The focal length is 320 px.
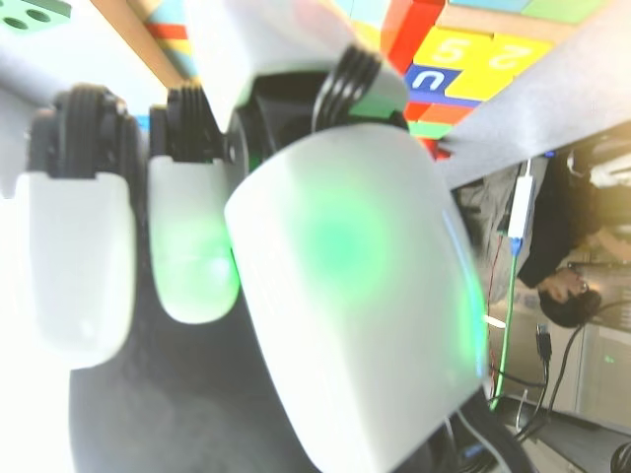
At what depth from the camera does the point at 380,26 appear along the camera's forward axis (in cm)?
18.5

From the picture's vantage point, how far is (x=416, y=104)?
22.3 cm

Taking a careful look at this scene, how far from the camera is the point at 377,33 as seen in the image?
0.624ft
